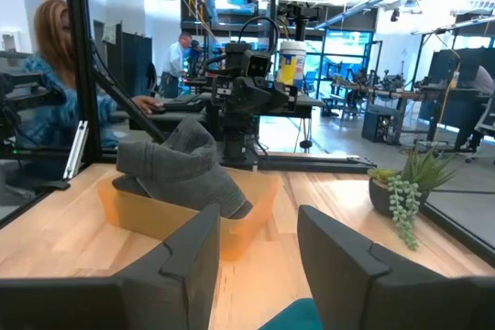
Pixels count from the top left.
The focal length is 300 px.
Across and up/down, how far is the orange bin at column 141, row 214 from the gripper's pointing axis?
Left by 150mm and down by 168mm.

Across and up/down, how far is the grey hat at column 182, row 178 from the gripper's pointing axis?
Left by 84mm and down by 106mm.

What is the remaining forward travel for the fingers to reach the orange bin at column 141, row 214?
About 294mm.

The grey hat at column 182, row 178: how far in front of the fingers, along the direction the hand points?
About 289mm.

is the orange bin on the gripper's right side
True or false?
False.

